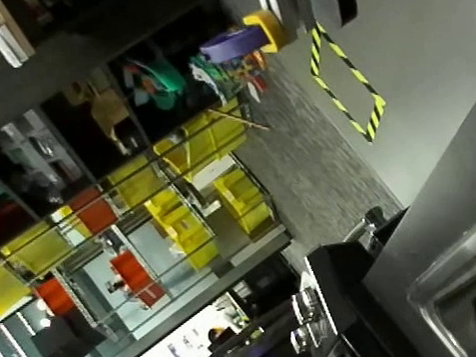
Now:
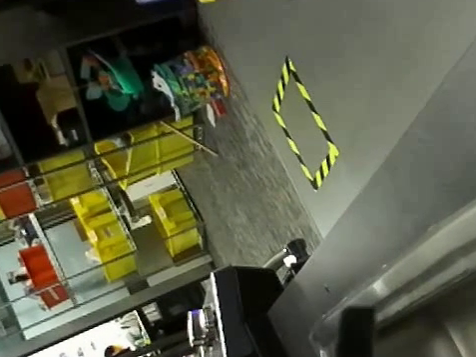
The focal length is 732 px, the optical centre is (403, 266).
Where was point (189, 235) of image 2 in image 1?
[259, 210]
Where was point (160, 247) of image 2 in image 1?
[235, 227]
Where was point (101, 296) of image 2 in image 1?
[193, 285]
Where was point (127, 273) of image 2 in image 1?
[211, 259]
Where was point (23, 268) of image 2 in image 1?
[118, 275]
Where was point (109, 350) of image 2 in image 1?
[211, 333]
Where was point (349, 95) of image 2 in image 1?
[382, 45]
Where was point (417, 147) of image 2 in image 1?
[475, 134]
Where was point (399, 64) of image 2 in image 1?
[425, 5]
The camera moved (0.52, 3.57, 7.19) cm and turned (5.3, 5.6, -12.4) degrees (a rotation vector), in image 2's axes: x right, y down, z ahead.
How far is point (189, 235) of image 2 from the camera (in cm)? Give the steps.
In image 1: (259, 210)
Lens distortion: small
Without the rotation = (259, 210) rotated by (-5.3, -5.6, 12.4) degrees = (193, 239)
Shift in x = 193 - 189 = 4 px, too small to triangulate
Estimated depth: about 561.8 cm
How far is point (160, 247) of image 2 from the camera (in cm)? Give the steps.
In image 1: (235, 227)
Lens distortion: small
Without the rotation = (235, 227) rotated by (-5.3, -5.6, 12.4) degrees = (164, 250)
Shift in x = 164 - 160 = 4 px, too small to triangulate
Estimated depth: about 569.2 cm
